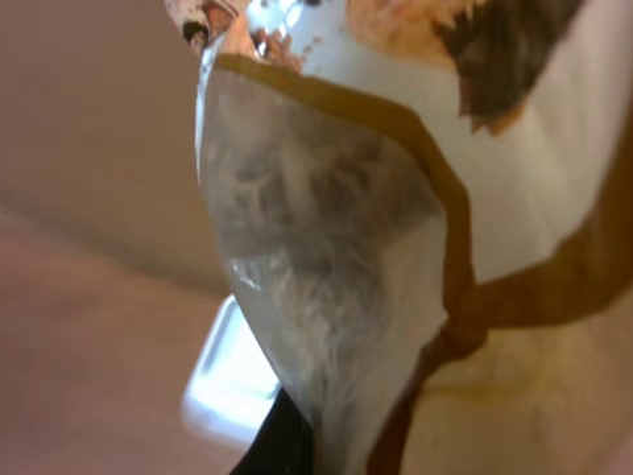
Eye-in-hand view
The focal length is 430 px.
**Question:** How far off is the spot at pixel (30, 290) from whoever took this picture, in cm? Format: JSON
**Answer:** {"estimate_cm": 52.8}

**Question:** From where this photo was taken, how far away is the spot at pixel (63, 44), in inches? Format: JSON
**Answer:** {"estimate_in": 13.7}

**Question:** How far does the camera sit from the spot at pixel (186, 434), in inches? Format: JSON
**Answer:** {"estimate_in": 16.5}

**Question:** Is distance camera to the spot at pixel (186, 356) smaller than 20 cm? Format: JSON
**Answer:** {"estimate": false}

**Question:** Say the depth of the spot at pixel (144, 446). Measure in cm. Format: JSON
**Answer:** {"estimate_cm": 41.4}

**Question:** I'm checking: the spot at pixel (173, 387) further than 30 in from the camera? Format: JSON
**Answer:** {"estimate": false}

